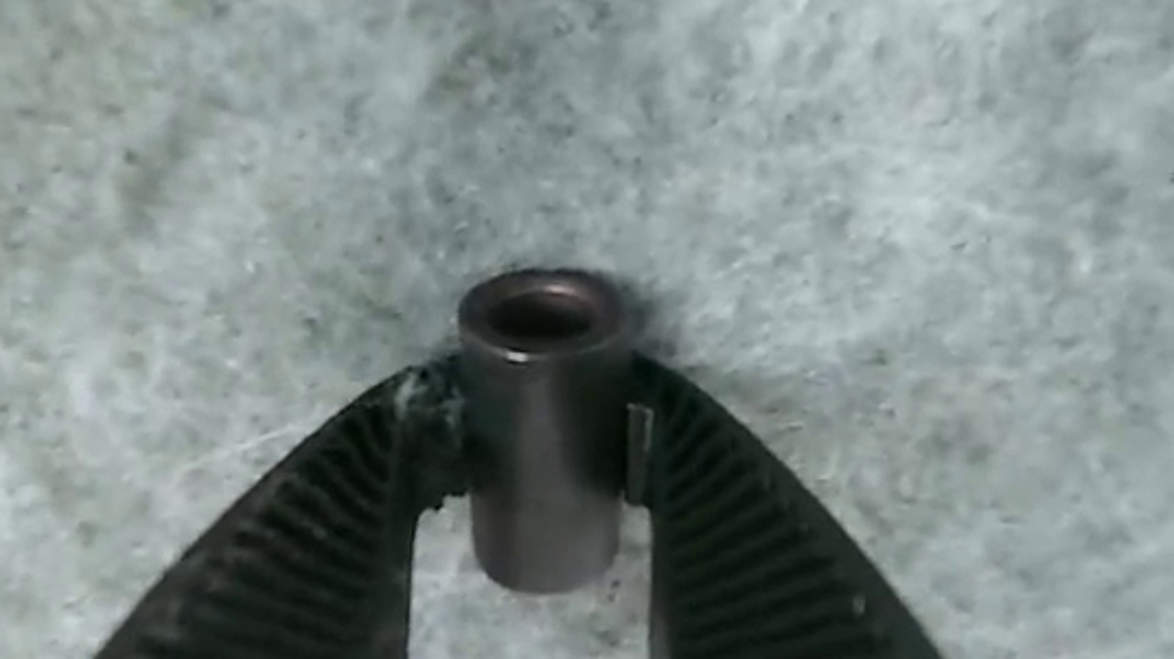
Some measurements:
[request] Report the depth value at the dark sleeve.
A) 17 centimeters
B) 28 centimeters
C) 10 centimeters
D) 6 centimeters
[reply] C) 10 centimeters
[request] Before I go further, how long is the dark sleeve?
A) 12 centimeters
B) 7 centimeters
C) 4 centimeters
D) 2 centimeters
[reply] C) 4 centimeters
